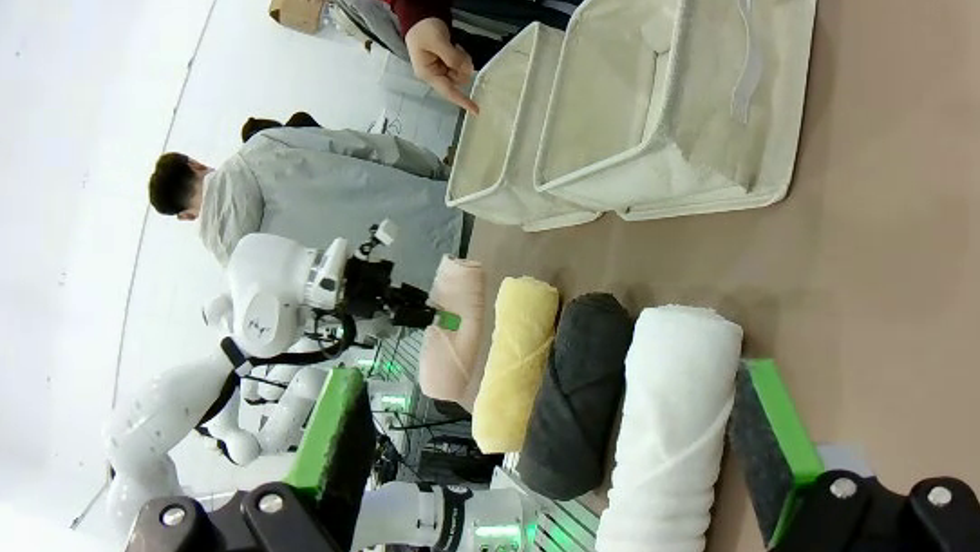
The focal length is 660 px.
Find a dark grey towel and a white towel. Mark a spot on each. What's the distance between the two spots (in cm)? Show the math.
Dark grey towel: pixel (574, 413), depth ~ 61.5 cm
White towel: pixel (686, 348), depth ~ 46.9 cm
Offset in the image plane ~ 12.5 cm
Depth offset = 61.5 - 46.9 = 14.6 cm
Distance = sqrt(offset in the image plane**2 + depth offset**2) = sqrt(12.5**2 + 14.6**2) = 19.2 cm
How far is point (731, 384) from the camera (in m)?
0.48
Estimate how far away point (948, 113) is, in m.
0.38
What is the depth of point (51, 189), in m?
3.88
